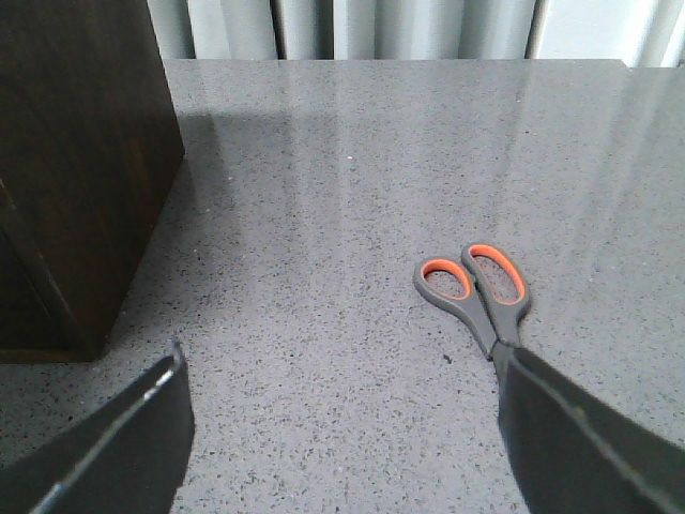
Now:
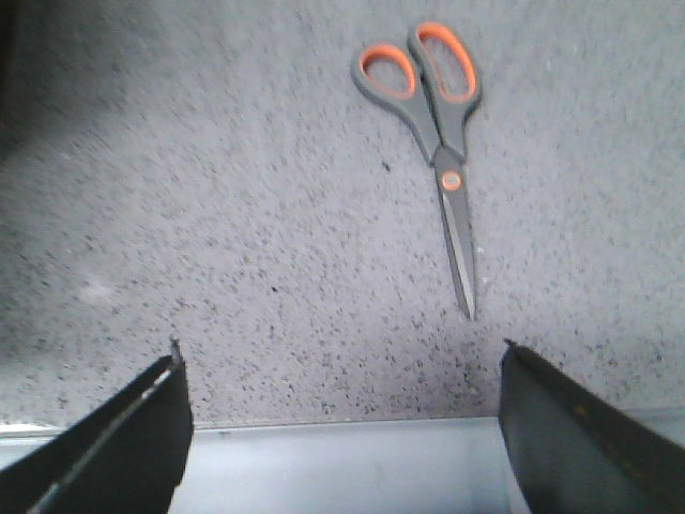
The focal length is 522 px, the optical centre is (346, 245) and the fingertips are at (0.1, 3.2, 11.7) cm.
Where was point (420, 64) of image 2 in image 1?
[473, 274]
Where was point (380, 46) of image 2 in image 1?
[438, 260]
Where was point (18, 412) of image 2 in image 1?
out of view
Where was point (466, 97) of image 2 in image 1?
[516, 302]
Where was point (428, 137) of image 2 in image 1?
[485, 333]
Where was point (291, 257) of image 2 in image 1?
[358, 438]
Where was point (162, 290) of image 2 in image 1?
[235, 463]
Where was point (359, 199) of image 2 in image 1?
[422, 387]
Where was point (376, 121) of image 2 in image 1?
[436, 319]
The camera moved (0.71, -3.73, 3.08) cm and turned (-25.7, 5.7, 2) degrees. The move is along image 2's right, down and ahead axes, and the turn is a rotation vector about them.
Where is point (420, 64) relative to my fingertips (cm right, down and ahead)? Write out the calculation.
Match in image 1: (473, 274)
Lens distortion: small
Without the rotation = (473, 274) rotated by (25.7, -5.7, -2) degrees = (423, 26)
Disparity in y = 26 - 64 = -38 px
Pixels from centre = 26 - 245 = -219 px
Depth = (focal length * move down - pixels from centre * move ahead) / disparity = (522 * (-3.73) - (-219) * 3.08) / (-38) = (-1947.06 - (-674.52)) / (-38) = -1272.54 / (-38) = 33.5 cm
Right of the camera = (x - centre x) * depth / focal length = (420 - 346) * 33.5 / 522 = 4.7 cm
Down from the camera = (y - centre y) * depth / focal length = (64 - 245) * 33.5 / 522 = -11.6 cm
Offset = (right, down, depth) - fingertips = (4.7, -11.6, 33.5) - (0.1, 3.2, 11.7) = (4.6, -14.8, 21.8) cm
Between the fingers? no
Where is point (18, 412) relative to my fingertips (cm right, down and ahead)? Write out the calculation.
Match in image 1: out of view, so can't triangulate
Estimated depth ~ 24.9 cm
Right of the camera ~ -15.5 cm
Down from the camera ~ 7.9 cm
Offset = (right, down, depth) - fingertips = (-15.5, 7.9, 24.9) - (0.1, 3.2, 11.7) = (-15.6, 4.7, 13.2) cm
Between the fingers? no
